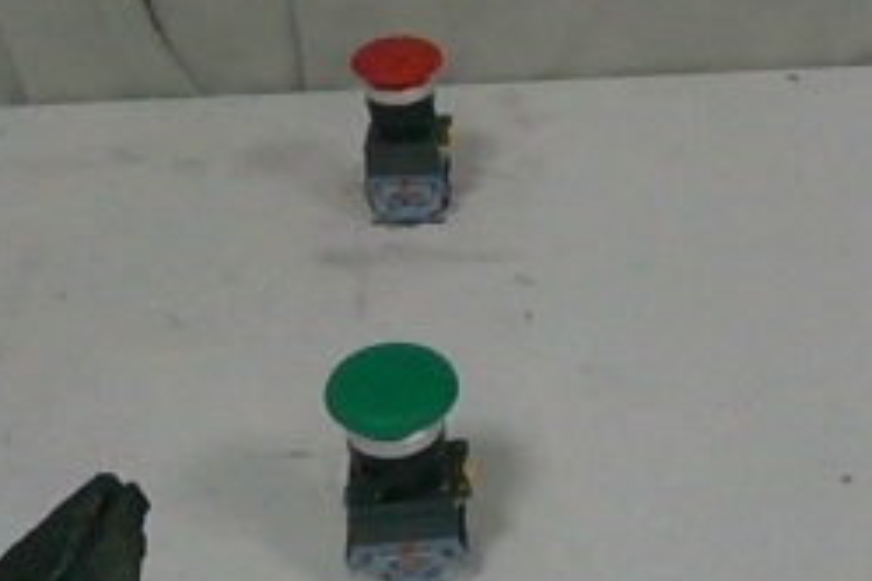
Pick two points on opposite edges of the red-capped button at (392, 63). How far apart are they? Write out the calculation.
Actual size ≈ 3.8 cm
Endpoints: (351, 63), (443, 63)
Size in the image = 443 − 351 = 92 px
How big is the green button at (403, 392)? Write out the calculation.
Actual size ≈ 3.7 cm
Endpoints: (327, 392), (457, 392)
Size in the image = 457 − 327 = 130 px
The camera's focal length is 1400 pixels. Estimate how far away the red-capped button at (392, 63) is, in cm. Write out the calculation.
Distance = focal length × actual size / size in the image = 1400 × 3.8 / 92 = 57.8 cm
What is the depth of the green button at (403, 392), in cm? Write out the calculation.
Distance = focal length × actual size / size in the image = 1400 × 3.7 / 130 = 39.8 cm
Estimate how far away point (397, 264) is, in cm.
58.5
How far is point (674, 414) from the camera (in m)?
0.50
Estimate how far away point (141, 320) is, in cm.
55.7
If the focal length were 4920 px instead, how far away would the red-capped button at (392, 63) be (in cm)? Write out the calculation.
Distance = focal length × actual size / size in the image = 4920 × 3.8 / 92 = 203.2 cm
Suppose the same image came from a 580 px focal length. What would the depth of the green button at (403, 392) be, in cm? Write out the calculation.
Distance = focal length × actual size / size in the image = 580 × 3.7 / 130 = 16.5 cm
